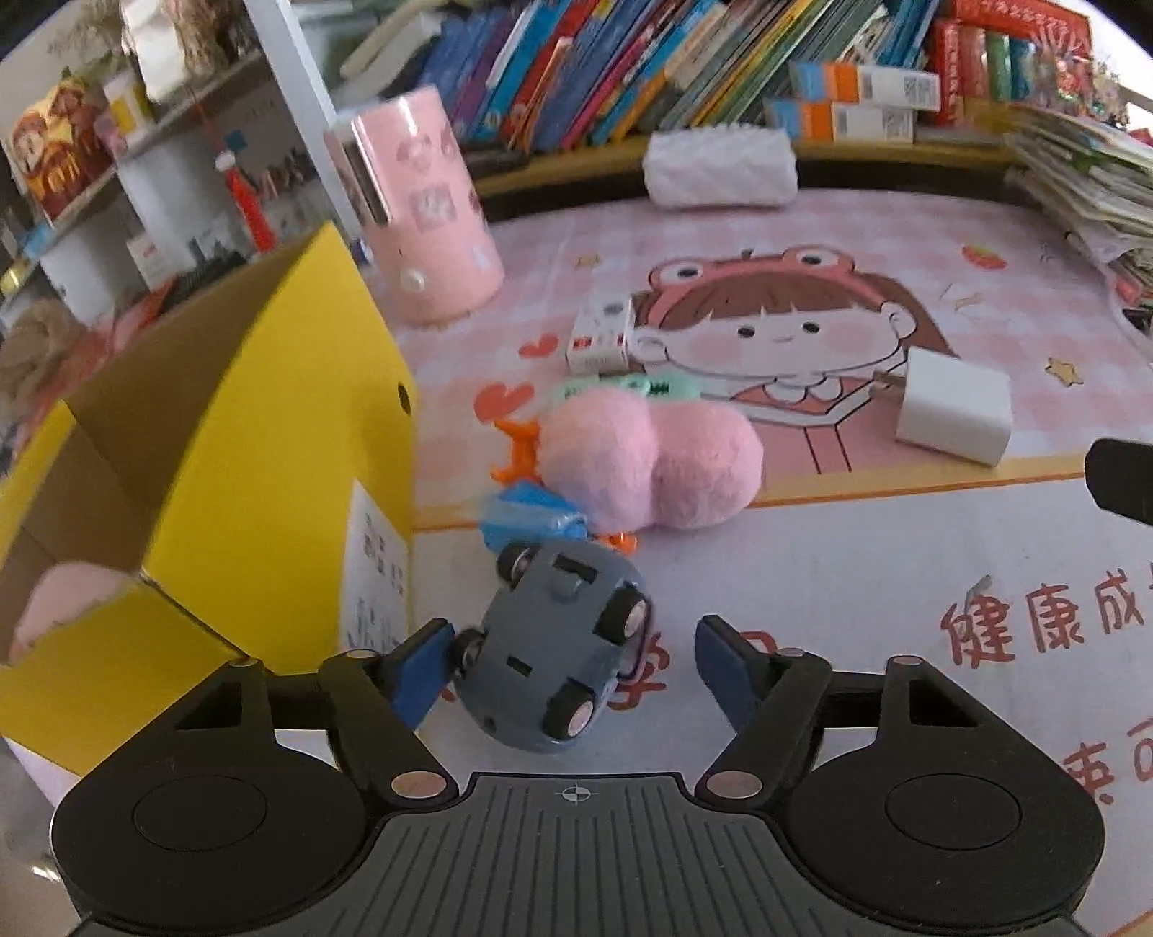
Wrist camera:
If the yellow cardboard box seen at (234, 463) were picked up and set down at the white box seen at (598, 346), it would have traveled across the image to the right.
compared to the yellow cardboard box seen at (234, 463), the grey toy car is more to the right in this shot.
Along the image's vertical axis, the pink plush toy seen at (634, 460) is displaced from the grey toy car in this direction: up.
